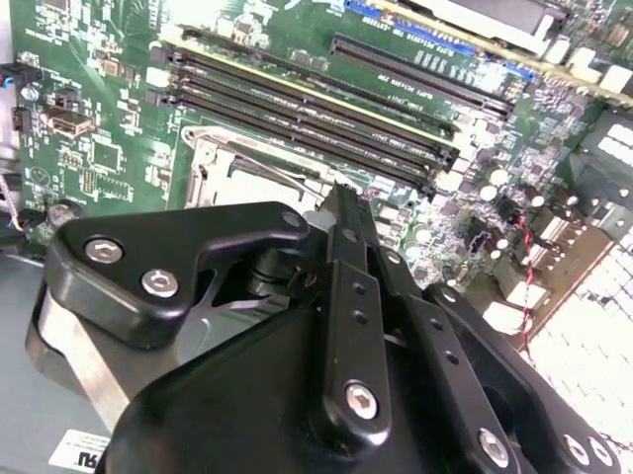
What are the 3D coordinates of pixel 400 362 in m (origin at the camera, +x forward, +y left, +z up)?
(0.086, -0.019, -0.028)

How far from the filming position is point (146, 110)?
20.6 centimetres

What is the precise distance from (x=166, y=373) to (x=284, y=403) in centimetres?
2.0

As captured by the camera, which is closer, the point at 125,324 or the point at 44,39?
the point at 125,324

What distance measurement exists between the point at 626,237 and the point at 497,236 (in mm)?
56

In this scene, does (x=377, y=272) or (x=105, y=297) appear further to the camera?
(x=377, y=272)

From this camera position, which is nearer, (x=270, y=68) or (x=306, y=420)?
(x=306, y=420)

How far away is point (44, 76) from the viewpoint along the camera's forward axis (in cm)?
20.3

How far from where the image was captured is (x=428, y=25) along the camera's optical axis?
11.4cm

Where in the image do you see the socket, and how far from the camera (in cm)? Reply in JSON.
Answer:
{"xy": [253, 168], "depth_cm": 21.3}

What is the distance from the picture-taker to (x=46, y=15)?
0.188 meters

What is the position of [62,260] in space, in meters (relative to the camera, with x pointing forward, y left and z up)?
(0.067, 0.043, -0.004)

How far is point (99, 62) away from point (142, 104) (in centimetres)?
2.7

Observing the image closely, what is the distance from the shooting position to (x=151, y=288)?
69 mm

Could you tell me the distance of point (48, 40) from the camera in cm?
19.4

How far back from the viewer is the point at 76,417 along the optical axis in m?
0.191

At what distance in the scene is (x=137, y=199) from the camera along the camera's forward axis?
235mm
